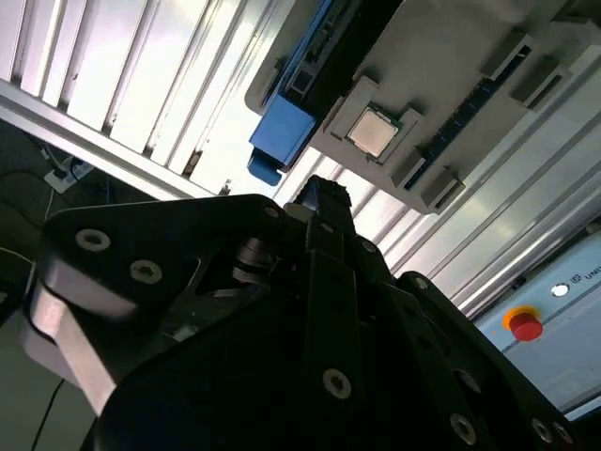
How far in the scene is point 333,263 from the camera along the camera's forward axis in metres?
0.10

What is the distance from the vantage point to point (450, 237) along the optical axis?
1.273ft

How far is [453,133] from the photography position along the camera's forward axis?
30.0 cm

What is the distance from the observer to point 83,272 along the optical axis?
0.220ft

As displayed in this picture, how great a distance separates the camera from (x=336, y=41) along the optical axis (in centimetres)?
15.4

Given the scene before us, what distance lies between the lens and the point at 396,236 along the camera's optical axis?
1.279ft

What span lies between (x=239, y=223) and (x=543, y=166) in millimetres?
348

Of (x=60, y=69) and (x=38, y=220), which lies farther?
(x=38, y=220)

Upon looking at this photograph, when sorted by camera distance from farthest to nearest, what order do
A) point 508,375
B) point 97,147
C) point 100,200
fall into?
point 100,200 → point 97,147 → point 508,375

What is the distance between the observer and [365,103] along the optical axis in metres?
0.30

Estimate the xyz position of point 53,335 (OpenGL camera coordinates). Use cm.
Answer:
(-5.0, -2.3, -7.6)

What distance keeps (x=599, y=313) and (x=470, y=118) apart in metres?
0.28

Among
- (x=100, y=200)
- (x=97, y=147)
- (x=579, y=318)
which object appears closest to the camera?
(x=97, y=147)

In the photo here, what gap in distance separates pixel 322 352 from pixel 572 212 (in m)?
0.40

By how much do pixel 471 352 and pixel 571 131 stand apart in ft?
1.05

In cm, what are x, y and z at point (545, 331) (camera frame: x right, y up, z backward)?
(27.4, -11.9, -40.9)

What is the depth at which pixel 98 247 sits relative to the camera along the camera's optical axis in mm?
73

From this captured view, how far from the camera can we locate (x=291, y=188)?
365 mm

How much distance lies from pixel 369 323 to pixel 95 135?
336 mm

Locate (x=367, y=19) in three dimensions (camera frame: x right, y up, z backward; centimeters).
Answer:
(2.8, 8.3, -15.0)

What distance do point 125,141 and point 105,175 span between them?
1.03 metres

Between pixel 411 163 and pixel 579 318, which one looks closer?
pixel 411 163

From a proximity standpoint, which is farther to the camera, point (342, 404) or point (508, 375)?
point (508, 375)
